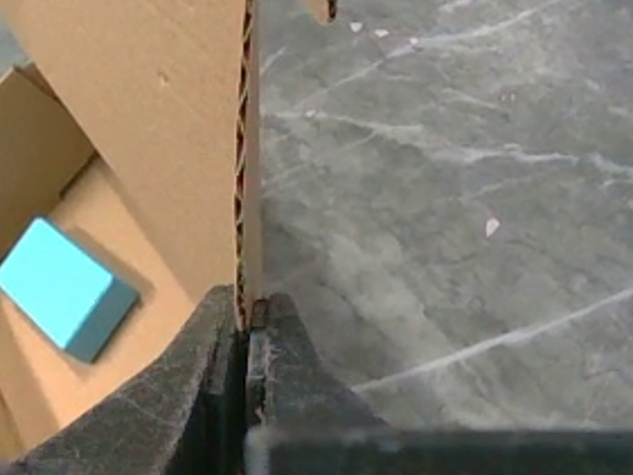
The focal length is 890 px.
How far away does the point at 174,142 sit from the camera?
18.0 cm

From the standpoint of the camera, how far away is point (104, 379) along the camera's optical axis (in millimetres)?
299

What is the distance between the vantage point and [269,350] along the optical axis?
0.113 meters

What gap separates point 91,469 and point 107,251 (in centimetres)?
25.2

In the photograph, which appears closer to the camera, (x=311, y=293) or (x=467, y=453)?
(x=467, y=453)

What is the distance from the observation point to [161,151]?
0.188 metres

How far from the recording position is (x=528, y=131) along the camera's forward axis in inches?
10.62

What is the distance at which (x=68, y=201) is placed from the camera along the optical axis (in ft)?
1.104

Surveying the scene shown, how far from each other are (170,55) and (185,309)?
0.475 ft

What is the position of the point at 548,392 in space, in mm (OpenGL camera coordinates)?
(62, -41, -241)

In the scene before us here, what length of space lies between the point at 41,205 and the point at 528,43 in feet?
0.613

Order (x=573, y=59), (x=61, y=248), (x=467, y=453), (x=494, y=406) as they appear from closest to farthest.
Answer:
(x=467, y=453), (x=494, y=406), (x=573, y=59), (x=61, y=248)

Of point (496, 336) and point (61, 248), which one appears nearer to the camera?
point (496, 336)

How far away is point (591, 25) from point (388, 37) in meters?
0.068

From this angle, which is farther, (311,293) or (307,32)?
(307,32)

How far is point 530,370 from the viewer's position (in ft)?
0.804

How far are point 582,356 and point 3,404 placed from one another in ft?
0.650

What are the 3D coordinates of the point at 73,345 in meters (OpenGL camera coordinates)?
(-0.081, -0.036, -0.294)

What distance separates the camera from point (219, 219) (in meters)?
0.173

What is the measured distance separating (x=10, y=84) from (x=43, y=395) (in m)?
0.109

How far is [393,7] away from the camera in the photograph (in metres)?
0.307

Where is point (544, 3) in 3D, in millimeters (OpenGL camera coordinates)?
(73, 75, -282)

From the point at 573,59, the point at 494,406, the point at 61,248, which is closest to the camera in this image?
the point at 494,406
